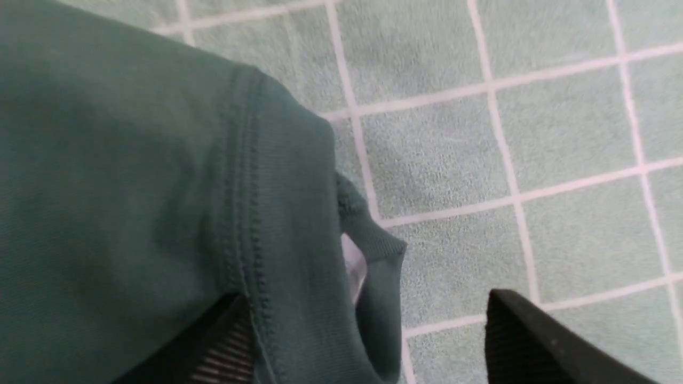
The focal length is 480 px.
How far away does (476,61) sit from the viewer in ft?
0.512

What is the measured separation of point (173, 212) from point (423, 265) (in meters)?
0.081

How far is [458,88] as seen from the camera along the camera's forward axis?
0.513 feet

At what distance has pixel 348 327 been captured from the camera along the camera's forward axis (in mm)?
122

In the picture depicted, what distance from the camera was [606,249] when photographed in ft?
0.531

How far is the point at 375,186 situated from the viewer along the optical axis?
0.156 meters

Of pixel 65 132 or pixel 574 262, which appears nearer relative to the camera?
pixel 65 132

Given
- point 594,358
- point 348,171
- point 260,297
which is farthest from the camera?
point 348,171

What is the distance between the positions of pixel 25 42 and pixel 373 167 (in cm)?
9.9

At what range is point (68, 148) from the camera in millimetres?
118

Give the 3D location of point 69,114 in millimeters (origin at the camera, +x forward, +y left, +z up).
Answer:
(117, 68, 21)

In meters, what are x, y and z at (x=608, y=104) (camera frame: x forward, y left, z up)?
(0.158, -0.084, 0.031)

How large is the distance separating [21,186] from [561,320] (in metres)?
0.163

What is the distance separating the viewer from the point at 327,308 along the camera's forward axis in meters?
0.120

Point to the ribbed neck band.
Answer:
[299, 256]

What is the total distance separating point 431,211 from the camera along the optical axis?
0.518ft

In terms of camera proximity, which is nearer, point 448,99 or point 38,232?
point 38,232

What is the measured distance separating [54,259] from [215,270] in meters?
0.039
